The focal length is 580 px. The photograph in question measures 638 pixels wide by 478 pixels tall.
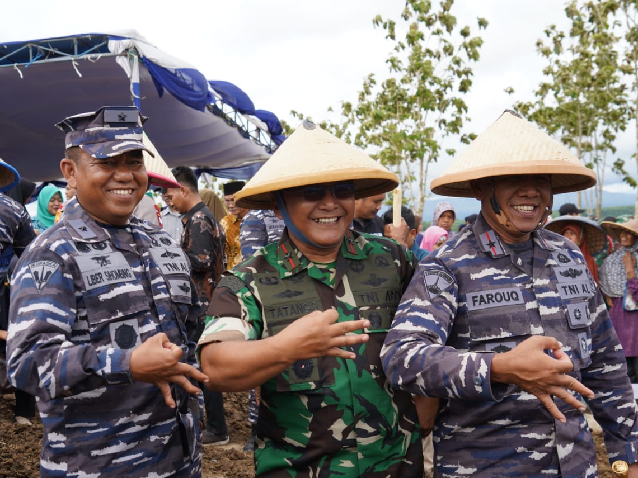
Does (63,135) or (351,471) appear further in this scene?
(63,135)

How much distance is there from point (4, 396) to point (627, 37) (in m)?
15.2

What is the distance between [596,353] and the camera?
2.13m

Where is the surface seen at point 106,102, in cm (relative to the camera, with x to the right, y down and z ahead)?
(-417, -268, 1139)

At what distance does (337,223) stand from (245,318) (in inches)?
17.2

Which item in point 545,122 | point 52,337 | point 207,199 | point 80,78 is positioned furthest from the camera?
point 545,122

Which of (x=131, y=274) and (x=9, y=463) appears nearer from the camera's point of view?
(x=131, y=274)

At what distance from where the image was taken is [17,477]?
4.22 metres

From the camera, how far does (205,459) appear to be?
15.4 feet

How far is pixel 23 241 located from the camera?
161 inches

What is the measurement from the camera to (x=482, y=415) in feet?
6.28

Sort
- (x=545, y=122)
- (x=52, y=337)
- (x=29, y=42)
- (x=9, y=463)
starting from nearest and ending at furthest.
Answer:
(x=52, y=337) → (x=9, y=463) → (x=29, y=42) → (x=545, y=122)

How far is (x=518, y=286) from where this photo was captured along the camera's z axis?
2.01 m

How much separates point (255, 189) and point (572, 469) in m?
1.37

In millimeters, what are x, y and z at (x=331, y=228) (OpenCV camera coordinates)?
(42, -35, 1930)

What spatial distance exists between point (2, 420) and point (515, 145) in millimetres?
5365

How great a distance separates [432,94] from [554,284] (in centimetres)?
1272

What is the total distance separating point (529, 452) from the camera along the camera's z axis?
6.17 ft

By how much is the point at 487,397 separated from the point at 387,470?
498 millimetres

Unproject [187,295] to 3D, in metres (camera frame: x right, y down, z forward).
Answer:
(-0.54, 0.23, 2.38)

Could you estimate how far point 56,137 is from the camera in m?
13.0

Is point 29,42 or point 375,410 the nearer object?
point 375,410

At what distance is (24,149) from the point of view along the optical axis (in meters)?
13.6
